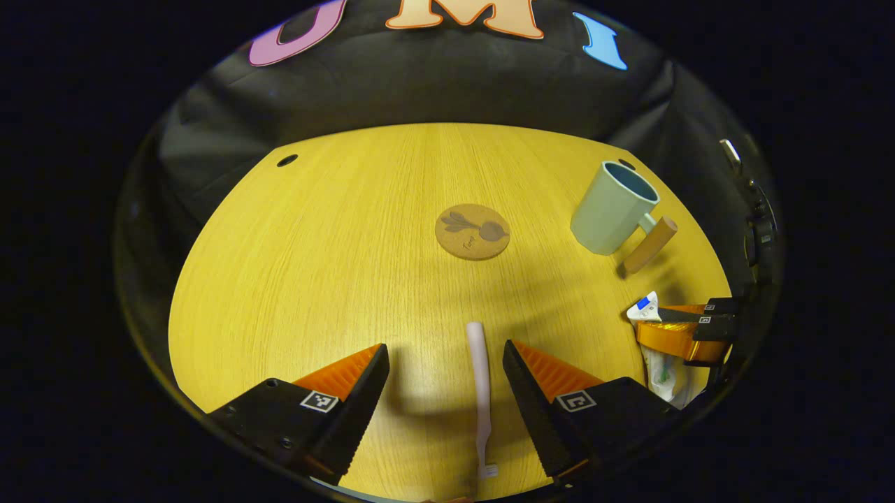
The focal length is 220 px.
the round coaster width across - 8.0 centimeters
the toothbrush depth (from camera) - 13.7 centimeters
